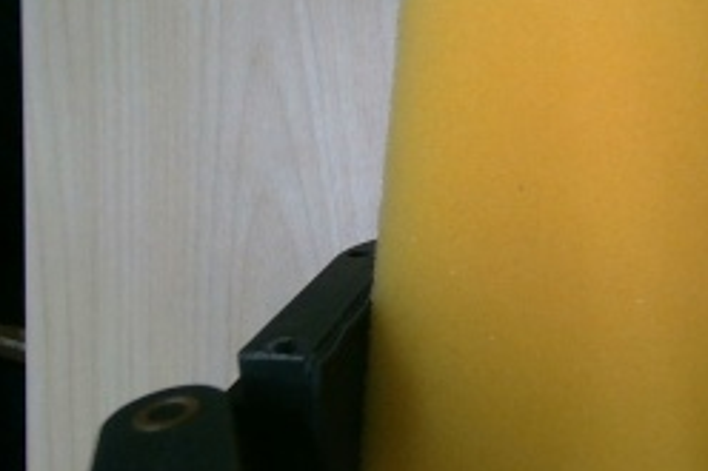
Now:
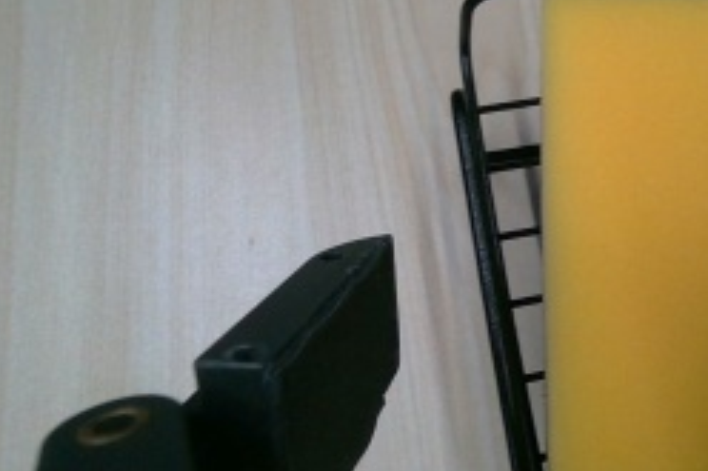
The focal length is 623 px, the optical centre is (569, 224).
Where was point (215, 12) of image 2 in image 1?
out of view
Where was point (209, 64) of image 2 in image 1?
out of view
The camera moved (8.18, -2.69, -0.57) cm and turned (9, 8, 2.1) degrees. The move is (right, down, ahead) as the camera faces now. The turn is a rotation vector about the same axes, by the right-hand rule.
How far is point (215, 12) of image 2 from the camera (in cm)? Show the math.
Same point in image 1: out of view, so can't triangulate
Depth by eye ~ 20.6 cm
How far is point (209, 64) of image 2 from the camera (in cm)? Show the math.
Same point in image 1: out of view, so can't triangulate
Depth by eye ~ 20.0 cm
